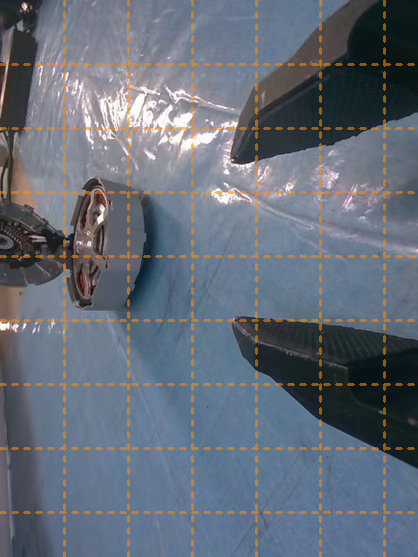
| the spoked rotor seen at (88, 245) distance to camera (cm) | 23.2 |
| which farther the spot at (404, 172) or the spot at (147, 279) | spot at (147, 279) |
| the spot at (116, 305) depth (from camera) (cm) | 23.5 |
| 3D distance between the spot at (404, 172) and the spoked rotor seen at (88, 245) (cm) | 19.4 |
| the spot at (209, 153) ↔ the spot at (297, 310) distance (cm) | 10.2 |
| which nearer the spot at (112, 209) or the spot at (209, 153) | spot at (209, 153) |
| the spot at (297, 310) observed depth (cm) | 12.9 |
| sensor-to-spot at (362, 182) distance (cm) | 11.2 |
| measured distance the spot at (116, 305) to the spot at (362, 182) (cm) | 17.7 |
